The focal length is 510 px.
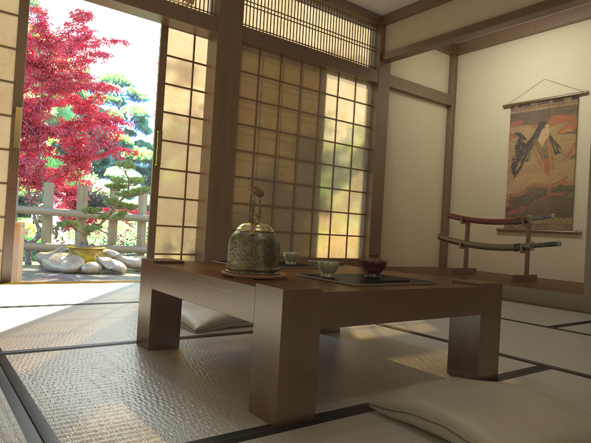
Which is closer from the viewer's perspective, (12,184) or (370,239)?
(12,184)

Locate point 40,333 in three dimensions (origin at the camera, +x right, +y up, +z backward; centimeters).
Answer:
(-108, -48, -217)

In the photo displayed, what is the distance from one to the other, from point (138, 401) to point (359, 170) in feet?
15.2

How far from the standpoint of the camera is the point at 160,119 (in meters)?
4.47

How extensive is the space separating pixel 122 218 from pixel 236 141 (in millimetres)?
2208

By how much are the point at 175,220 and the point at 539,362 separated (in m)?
3.27

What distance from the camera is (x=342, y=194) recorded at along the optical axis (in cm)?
564

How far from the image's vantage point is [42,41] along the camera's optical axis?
604 cm

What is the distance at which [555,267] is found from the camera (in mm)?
5516

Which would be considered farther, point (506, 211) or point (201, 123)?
point (506, 211)

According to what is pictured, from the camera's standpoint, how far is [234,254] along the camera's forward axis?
5.34ft

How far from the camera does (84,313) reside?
2680 millimetres

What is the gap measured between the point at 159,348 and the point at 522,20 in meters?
4.27

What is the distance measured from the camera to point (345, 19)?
5.60 m

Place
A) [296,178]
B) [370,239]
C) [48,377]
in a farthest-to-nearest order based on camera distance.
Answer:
1. [370,239]
2. [296,178]
3. [48,377]

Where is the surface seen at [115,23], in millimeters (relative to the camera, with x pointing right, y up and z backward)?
(-3619, 3978, -10271)

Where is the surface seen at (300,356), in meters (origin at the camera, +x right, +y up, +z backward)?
(0.01, -0.35, -1.33)

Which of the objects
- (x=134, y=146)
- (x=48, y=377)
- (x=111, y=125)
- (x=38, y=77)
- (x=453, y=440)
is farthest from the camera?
(x=134, y=146)

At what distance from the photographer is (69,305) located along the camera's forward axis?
2.90 metres

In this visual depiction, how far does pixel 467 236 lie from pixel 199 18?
3.50 metres

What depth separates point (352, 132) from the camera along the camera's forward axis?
570cm

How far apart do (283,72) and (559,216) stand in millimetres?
3308

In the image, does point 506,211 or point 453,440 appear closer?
point 453,440
